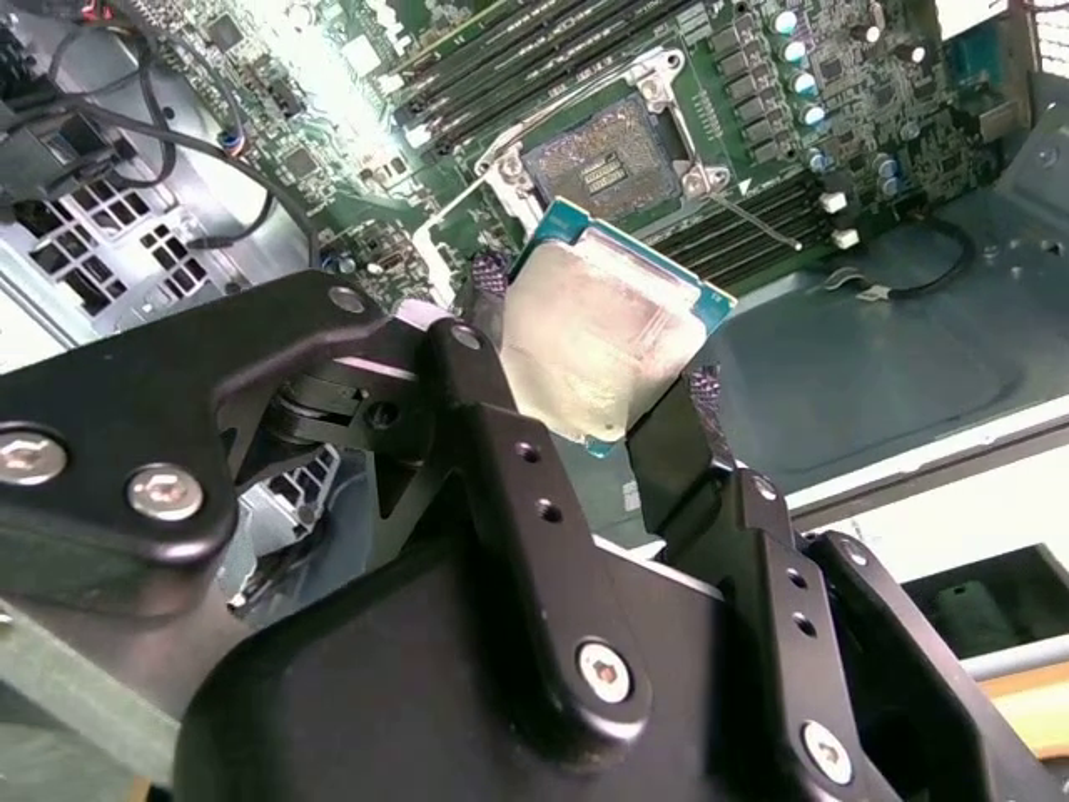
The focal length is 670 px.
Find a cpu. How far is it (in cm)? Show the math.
Location: (602, 335)
Edges: (510, 284), (670, 380)
Size in pixels = sqrt((670 - 510)**2 + (380 - 284)**2) = 187 px
Real size ~ 4.1 cm
Distance = focal length * real size / size in pixels = 670 * 4.1 / 187 = 14.7 cm
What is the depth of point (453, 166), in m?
0.307
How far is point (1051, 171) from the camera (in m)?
0.235
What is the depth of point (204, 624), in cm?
6.4
